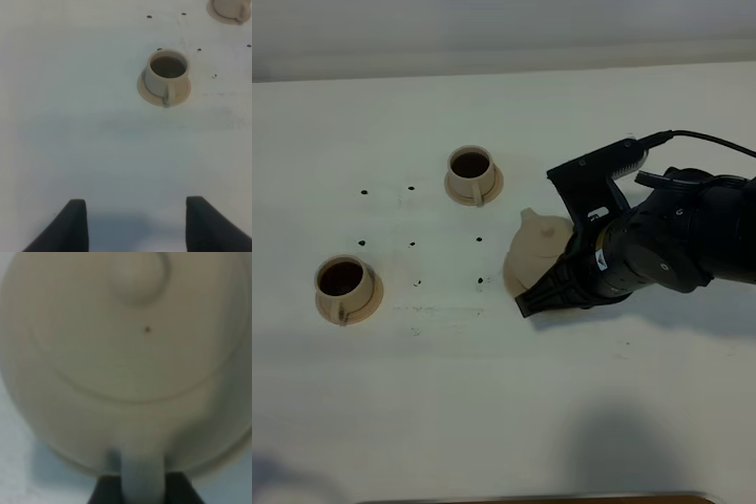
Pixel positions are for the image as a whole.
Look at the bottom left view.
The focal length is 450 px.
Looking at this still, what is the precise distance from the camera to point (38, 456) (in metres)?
0.193

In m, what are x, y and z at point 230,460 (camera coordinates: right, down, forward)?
(0.043, 0.034, 0.188)

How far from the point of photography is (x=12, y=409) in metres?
0.195

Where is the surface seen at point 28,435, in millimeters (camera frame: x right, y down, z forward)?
(-42, 25, 194)

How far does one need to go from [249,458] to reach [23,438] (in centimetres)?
9.6

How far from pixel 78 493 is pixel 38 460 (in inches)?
0.88

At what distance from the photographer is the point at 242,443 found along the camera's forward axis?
7.39 inches

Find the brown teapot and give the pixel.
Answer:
(136, 336)

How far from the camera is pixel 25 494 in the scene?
192 mm

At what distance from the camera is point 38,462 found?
0.633ft

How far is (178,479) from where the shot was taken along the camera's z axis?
0.363 ft

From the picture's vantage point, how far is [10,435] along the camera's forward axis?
0.637 ft

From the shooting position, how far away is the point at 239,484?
0.629ft
